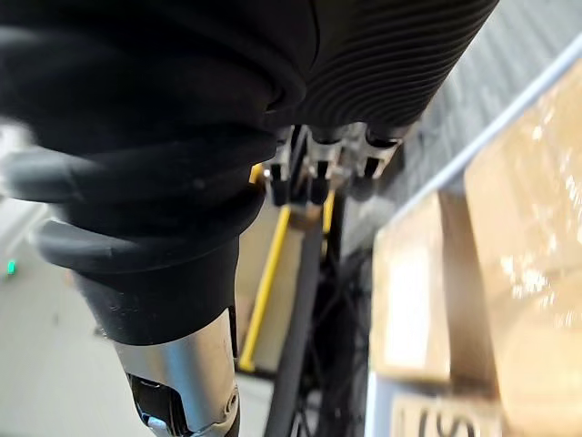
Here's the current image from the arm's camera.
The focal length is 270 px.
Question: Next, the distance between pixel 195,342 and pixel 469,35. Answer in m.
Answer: 0.11 metres

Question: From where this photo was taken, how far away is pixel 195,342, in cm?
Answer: 8 centimetres

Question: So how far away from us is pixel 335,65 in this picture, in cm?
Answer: 7 centimetres

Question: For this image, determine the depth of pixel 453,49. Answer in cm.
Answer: 7 centimetres

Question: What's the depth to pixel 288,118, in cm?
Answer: 9 centimetres

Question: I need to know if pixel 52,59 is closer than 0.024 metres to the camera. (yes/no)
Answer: no

